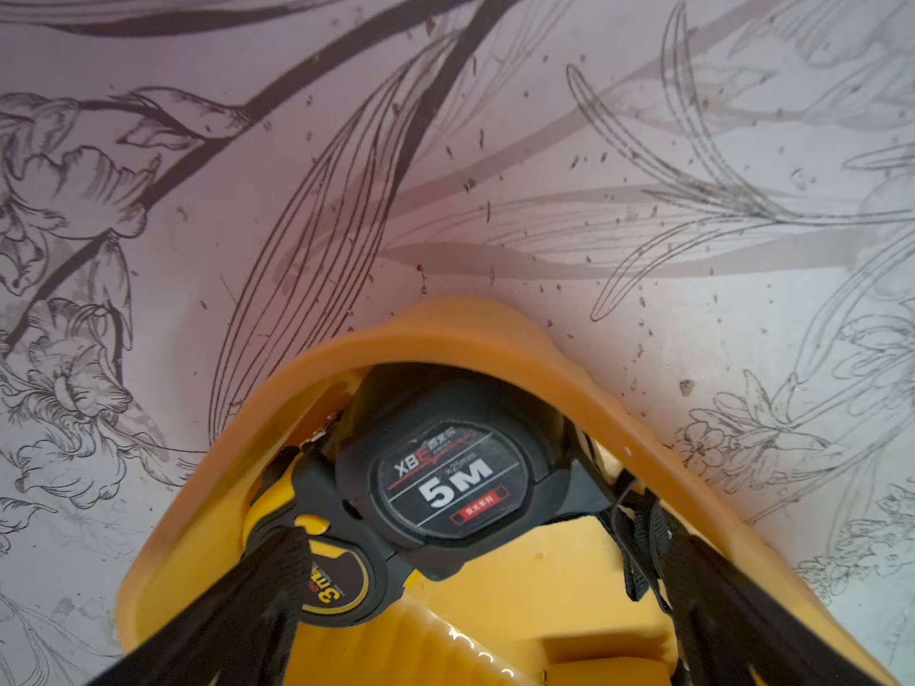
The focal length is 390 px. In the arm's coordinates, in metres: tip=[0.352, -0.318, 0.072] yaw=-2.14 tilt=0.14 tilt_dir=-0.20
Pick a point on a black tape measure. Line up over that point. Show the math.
Black tape measure: at (445, 467)
Where the gripper would land: (496, 509)
Error right in the picture ≈ -0.013 m
Error up in the picture ≈ 0.013 m
Picture right, in the arm's axes = (cos(yaw), sin(yaw)) = (cos(-2.14), sin(-2.14)) = (-0.539, -0.842)
Picture up, in the arm's axes = (-sin(yaw), cos(yaw)) = (0.842, -0.539)
Move = error right × picture right + error up × picture up = -0.013 × (-0.539, -0.842) + 0.013 × (0.842, -0.539) = (0.018, 0.004) m
New position = tip + move = (0.352, -0.318) + (0.018, 0.004) = (0.370, -0.314) m
Distance to move = √(0.018² + 0.004²) = 0.018 m
Already lined up (within 0.02 m)? 0.018 < 0.02, so yes
